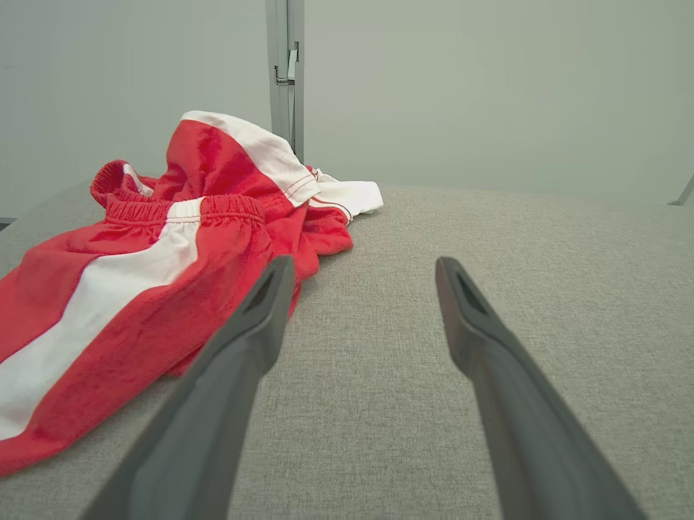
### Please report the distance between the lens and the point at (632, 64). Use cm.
Estimated at 64.4 centimeters.

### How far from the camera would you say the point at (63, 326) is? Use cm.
17.5 centimeters from the camera.

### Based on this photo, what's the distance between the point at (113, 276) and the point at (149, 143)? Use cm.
65.6 centimeters or so.

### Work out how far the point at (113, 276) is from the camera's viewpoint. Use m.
Around 0.176 meters.

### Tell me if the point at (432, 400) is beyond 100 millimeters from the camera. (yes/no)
Yes.

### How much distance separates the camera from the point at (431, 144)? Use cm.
Its depth is about 73.6 centimeters.

